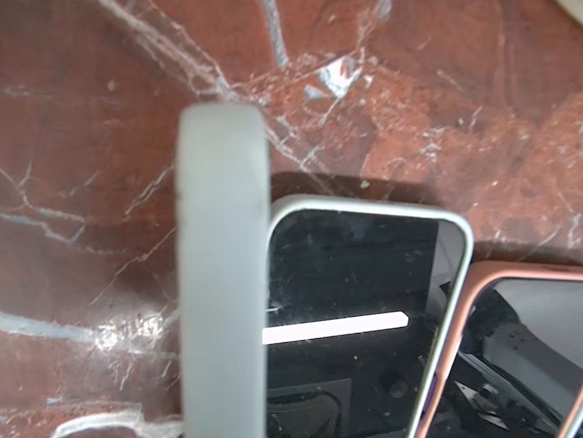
* **the surface at (570, 118) → the surface at (382, 351) length:** 0.097m
* **estimated depth of the surface at (115, 224):** 0.103m
* **depth at the surface at (570, 118):** 0.145m
